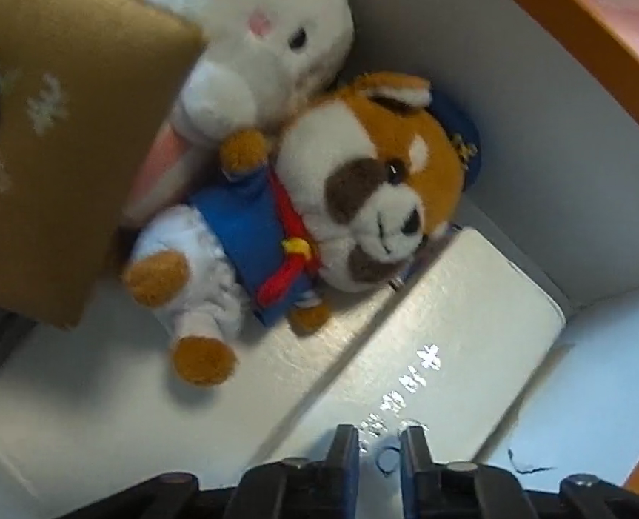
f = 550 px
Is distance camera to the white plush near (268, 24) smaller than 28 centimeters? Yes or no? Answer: Yes
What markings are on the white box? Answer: It has a row of shiny silver characters on it.
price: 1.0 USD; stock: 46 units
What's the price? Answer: The price is 1.0 USD.
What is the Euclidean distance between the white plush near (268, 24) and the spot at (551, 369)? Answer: I'd say 15.8 centimeters.
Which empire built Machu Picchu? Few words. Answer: The Inca Empire
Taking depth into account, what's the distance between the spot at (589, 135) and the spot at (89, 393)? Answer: Around 19.0 centimeters, point to point.
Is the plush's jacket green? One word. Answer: Blue.
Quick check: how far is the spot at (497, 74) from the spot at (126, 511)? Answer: I get 16.8 centimeters.
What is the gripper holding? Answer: The gripper isn't holding anything.
